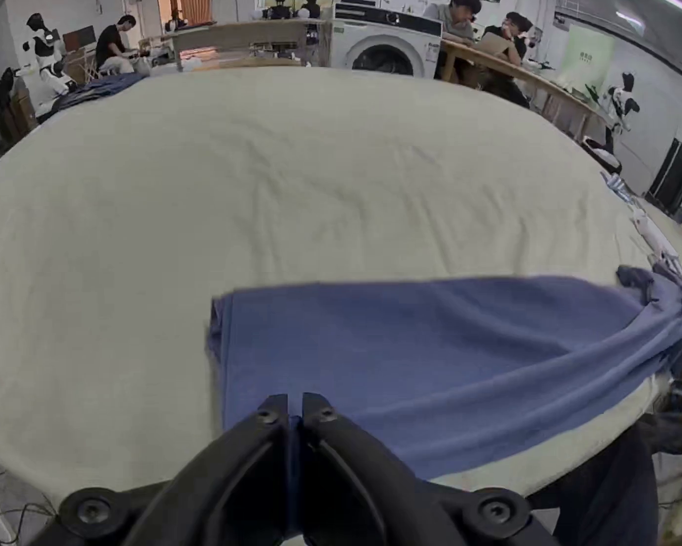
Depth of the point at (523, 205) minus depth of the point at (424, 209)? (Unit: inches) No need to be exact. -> 2
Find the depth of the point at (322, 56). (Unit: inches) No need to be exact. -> 50
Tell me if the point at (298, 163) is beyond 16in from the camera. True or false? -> false
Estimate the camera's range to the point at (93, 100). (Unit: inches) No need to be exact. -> 21
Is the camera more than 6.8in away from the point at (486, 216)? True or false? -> true
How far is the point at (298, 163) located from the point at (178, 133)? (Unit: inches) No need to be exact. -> 9
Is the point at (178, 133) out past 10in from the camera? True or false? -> true
